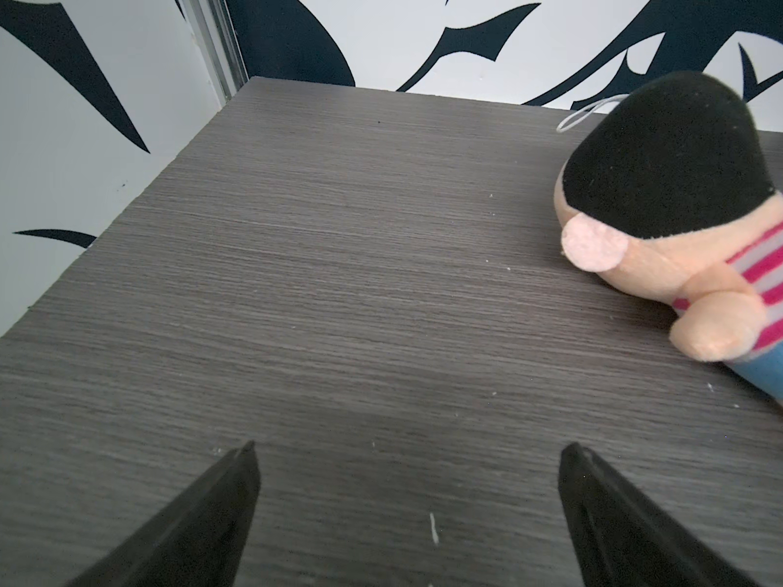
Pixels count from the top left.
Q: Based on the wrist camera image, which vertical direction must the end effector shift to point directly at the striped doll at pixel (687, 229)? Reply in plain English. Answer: That's a move up.
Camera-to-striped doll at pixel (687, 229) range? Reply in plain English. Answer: Approximately 149 mm.
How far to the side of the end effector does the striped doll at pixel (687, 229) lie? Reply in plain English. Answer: Probably 130 mm to the right.
